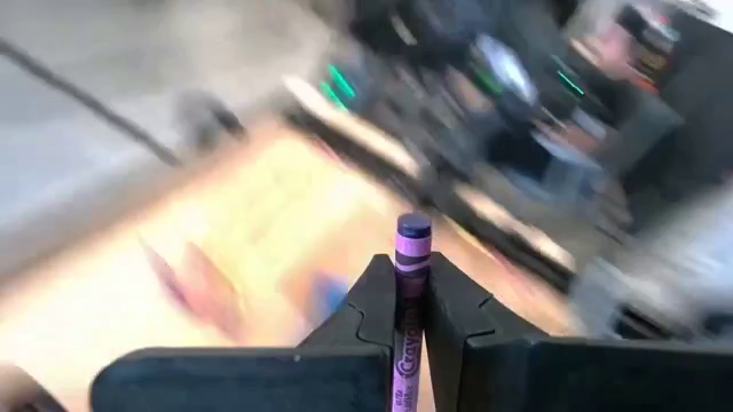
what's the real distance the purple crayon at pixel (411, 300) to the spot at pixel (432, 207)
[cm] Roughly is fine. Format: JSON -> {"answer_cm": 71}
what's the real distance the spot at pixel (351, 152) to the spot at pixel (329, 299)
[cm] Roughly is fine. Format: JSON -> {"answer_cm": 38}
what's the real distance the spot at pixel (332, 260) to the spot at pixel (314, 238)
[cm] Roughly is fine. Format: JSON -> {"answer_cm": 5}
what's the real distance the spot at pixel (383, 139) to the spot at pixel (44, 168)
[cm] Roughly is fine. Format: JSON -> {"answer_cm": 144}
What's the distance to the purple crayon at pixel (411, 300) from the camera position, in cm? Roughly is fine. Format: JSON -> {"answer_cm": 9}
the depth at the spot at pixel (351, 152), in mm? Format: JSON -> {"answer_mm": 809}
